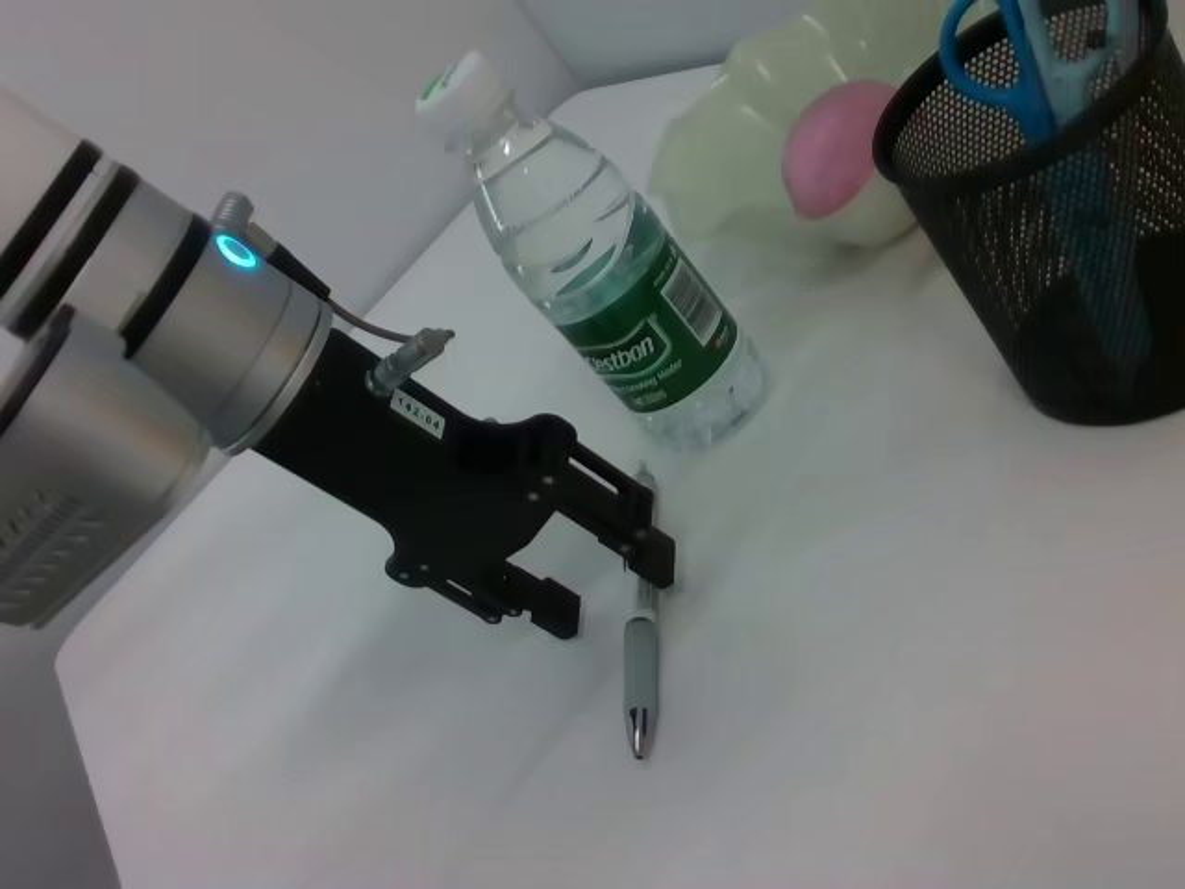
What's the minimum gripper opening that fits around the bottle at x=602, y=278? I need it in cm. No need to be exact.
6
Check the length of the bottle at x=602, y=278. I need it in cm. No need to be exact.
18
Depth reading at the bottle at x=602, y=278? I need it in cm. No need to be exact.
42
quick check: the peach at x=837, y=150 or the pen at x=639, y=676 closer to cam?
pen
